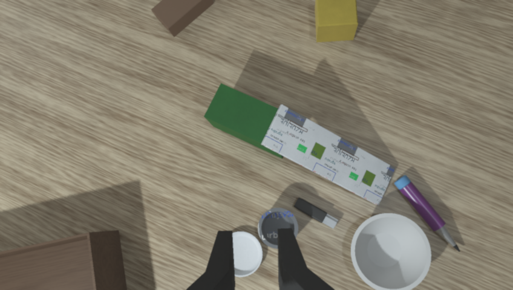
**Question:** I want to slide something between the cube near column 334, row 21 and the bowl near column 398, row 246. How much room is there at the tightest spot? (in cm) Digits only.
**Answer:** 22.1

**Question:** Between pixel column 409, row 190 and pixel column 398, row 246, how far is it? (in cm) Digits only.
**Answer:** 6.7

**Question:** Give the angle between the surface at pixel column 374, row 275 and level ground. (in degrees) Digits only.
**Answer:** 60

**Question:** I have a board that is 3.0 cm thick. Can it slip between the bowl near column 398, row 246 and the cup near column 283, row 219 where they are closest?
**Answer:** Yes

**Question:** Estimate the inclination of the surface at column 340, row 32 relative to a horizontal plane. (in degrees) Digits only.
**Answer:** 90

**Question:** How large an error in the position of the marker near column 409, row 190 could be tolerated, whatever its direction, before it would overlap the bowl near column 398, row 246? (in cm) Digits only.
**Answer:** 2.3

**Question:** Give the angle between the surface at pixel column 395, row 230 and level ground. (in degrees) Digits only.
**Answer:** 57

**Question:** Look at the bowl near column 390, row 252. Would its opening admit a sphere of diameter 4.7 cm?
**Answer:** Yes

